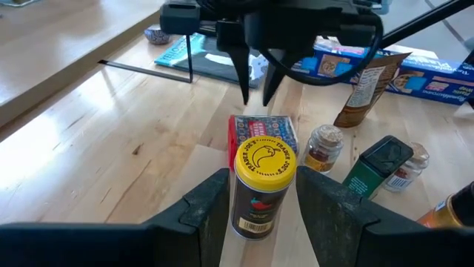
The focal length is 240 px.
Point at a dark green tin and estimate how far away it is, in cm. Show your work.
Location: (374, 170)
Edge pixels: (363, 152), (387, 176)
Apparent size = √((387 - 363)² + (176 - 152)²) = 34 px
Real size ≈ 3.1 cm
Depth = focal length · real size / apparent size = 240 · 3.1 / 34 = 21.9 cm
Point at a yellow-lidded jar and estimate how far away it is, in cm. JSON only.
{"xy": [261, 185], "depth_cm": 17.8}
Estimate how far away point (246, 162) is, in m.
0.186
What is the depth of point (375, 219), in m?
0.060
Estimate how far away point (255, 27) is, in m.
0.151
